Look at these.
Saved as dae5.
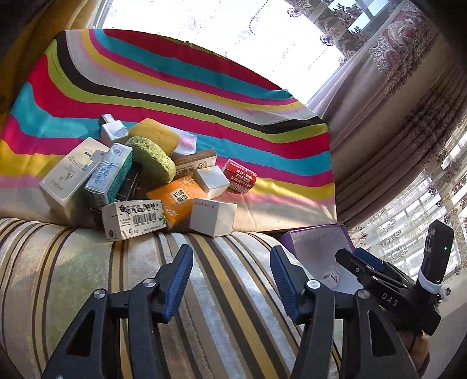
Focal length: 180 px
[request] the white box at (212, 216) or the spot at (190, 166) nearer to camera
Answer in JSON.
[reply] {"estimate": "white box at (212, 216)"}
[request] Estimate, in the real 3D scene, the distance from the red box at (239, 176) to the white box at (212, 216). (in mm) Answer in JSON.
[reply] {"estimate_mm": 110}
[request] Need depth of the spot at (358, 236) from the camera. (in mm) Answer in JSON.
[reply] {"estimate_mm": 1004}
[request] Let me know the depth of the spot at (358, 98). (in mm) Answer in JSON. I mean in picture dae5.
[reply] {"estimate_mm": 423}
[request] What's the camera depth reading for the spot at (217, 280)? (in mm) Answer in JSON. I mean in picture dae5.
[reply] {"estimate_mm": 139}
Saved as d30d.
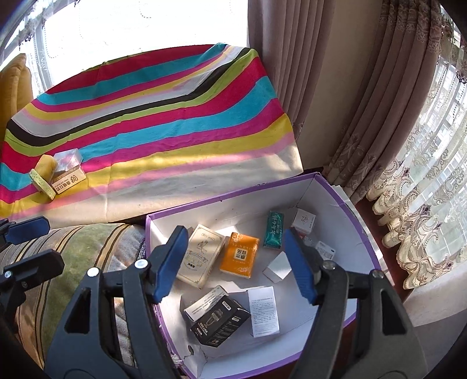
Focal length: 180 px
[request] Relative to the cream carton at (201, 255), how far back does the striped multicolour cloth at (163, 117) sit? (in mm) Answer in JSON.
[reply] {"estimate_mm": 144}
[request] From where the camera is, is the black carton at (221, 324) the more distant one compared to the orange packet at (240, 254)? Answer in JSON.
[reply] {"estimate": false}
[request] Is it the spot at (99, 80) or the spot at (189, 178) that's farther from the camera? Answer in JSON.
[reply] {"estimate": "spot at (99, 80)"}
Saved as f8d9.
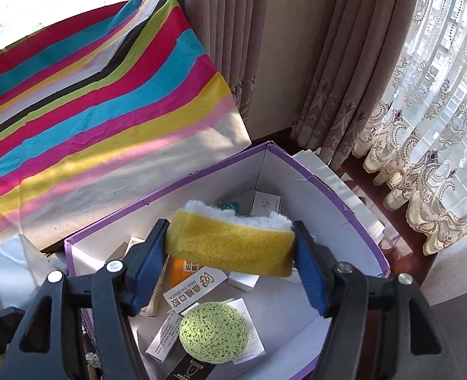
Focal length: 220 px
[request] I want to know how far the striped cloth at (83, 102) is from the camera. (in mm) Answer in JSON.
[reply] {"estimate_mm": 328}
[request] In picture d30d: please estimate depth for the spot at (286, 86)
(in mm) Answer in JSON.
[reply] {"estimate_mm": 502}
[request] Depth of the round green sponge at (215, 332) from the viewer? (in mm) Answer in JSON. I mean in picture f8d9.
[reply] {"estimate_mm": 215}
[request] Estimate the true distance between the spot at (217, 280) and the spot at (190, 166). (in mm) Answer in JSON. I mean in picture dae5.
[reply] {"estimate_mm": 168}
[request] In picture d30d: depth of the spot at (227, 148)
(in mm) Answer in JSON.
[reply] {"estimate_mm": 333}
